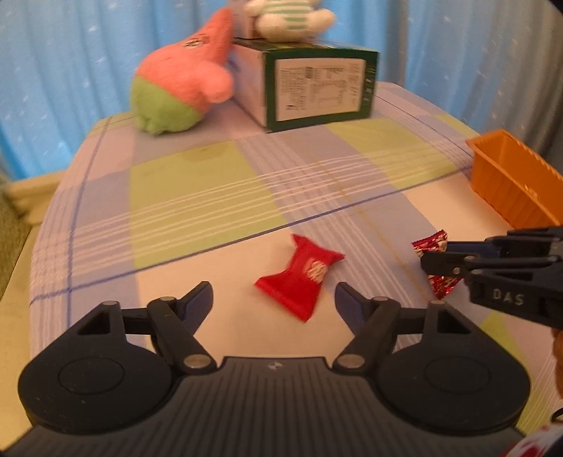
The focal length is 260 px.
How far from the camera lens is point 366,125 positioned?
398mm

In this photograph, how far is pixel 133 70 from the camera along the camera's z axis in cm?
54.2

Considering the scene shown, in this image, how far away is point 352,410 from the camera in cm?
4.3

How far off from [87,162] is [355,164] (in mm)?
395

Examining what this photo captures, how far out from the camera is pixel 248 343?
6.64 inches

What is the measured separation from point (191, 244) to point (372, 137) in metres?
0.307

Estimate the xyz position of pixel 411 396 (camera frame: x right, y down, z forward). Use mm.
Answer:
(31, 39, 43)

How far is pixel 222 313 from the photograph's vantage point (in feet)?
0.605

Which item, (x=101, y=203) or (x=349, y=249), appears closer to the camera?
(x=349, y=249)

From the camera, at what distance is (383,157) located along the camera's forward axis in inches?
13.04

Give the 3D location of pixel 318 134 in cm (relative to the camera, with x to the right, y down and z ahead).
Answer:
(6.5, -12.8, 36.6)

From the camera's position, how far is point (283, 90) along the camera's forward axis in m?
0.329

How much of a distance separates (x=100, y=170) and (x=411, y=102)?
0.649 meters

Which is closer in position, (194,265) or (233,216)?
(194,265)

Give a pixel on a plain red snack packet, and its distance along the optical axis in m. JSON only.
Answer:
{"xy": [298, 277], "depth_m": 0.183}

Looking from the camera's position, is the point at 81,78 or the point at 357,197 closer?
the point at 357,197

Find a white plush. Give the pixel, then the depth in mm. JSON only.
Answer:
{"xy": [288, 17], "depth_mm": 277}

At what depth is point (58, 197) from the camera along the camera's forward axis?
272 millimetres

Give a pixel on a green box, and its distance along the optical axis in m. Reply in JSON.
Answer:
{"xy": [316, 89], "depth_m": 0.346}

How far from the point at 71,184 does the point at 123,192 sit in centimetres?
11.2

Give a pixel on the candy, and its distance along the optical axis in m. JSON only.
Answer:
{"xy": [431, 244], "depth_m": 0.182}
